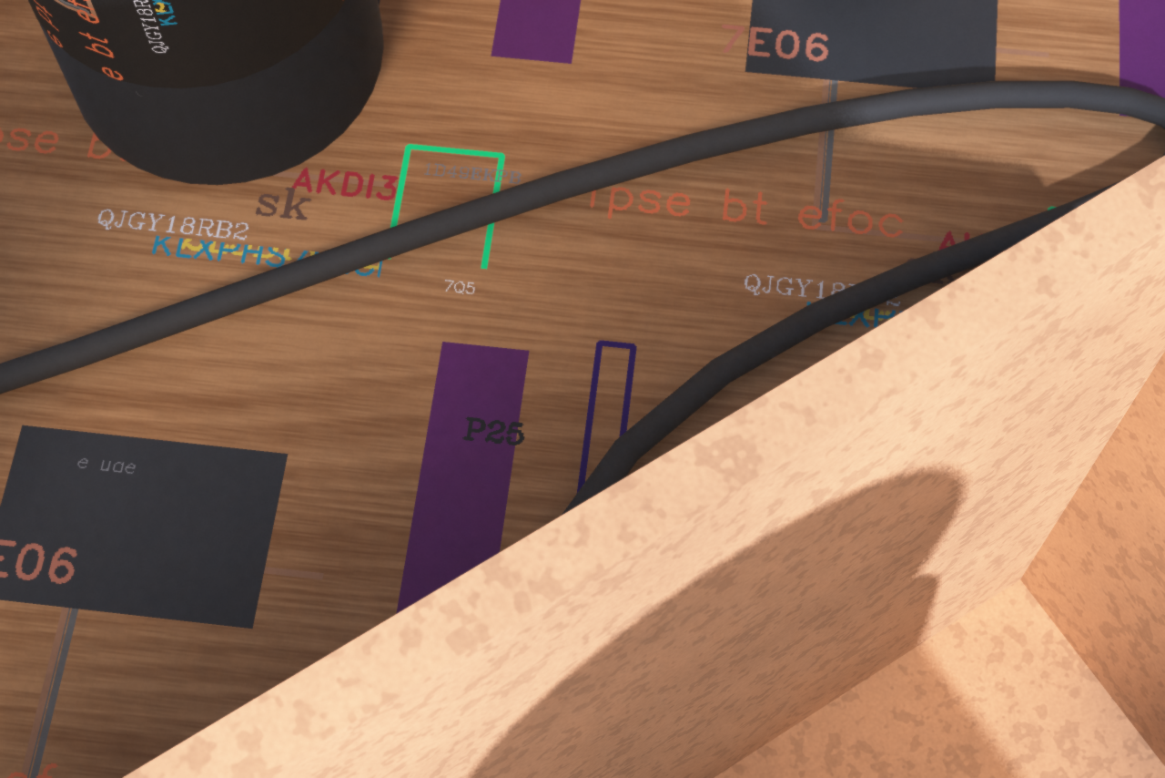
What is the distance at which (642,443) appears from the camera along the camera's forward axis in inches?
15.54

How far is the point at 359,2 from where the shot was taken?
1.352 ft

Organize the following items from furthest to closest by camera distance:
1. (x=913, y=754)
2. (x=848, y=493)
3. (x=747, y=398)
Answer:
(x=747, y=398) > (x=913, y=754) > (x=848, y=493)

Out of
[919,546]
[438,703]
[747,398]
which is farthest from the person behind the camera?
[747,398]

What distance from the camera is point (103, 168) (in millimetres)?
432

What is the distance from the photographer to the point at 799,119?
0.428m

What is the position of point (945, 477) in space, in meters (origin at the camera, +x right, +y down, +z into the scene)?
(0.053, 0.013, 0.270)

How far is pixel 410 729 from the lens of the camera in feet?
0.715

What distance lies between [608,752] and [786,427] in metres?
0.094

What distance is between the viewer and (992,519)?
12.41 inches

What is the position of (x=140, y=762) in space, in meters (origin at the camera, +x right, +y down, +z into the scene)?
(-0.090, 0.076, 0.373)

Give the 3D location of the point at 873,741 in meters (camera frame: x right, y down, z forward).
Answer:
(0.059, 0.071, 0.370)

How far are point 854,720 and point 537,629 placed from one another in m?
0.173

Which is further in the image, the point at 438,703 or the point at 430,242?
the point at 430,242

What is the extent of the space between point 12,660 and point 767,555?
20.0 centimetres

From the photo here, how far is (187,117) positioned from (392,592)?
0.114m

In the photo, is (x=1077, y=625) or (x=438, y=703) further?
(x=1077, y=625)

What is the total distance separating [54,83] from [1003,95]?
226mm

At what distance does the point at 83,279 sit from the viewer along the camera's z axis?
1.377 ft

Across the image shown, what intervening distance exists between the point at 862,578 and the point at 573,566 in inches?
3.76

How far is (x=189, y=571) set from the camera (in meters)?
0.390

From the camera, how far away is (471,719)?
0.230m

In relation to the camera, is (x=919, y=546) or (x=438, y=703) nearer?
(x=438, y=703)
